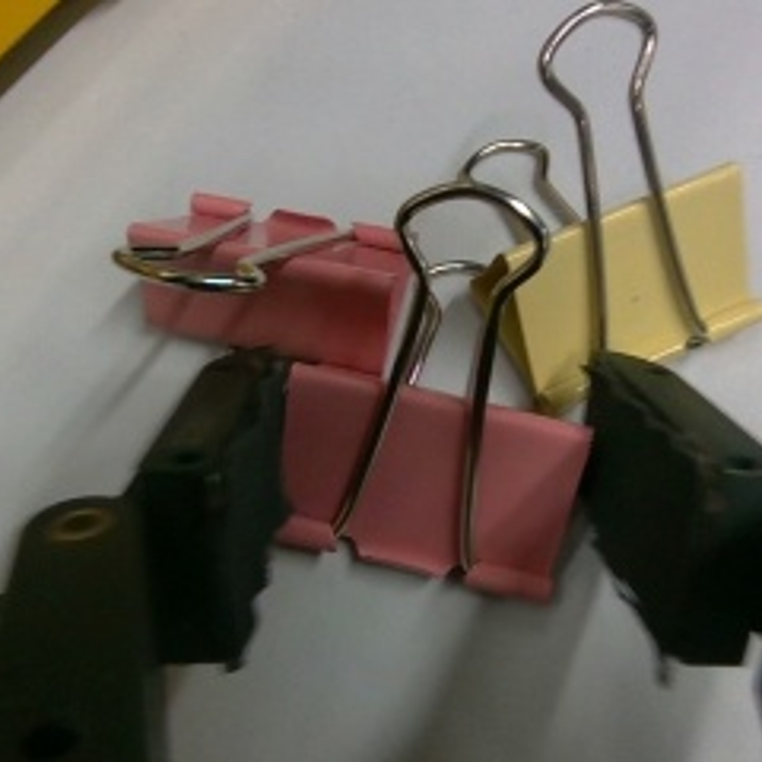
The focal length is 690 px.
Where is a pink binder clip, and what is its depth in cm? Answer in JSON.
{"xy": [287, 284], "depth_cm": 9.4}
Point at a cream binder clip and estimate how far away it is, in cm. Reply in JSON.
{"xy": [646, 268], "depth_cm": 10.7}
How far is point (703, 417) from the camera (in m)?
0.08
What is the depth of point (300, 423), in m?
0.09
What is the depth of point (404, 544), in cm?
9.0
